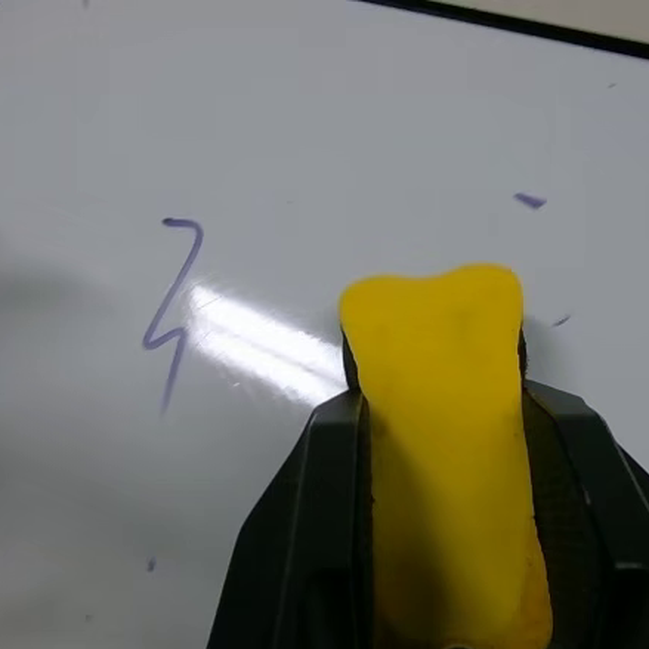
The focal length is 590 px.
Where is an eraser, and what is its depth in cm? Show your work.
Pixel: (444, 445)
Edge pixels: (428, 277), (465, 647)
Size in pixels = sqrt((465 - 428)^2 + (647 - 277)^2) = 372 px
Real size ≈ 6.3 cm
Depth = focal length * real size / size in pixels = 590 * 6.3 / 372 = 10.0 cm
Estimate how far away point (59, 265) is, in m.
0.159
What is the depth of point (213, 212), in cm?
15.6
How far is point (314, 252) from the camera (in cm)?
14.6
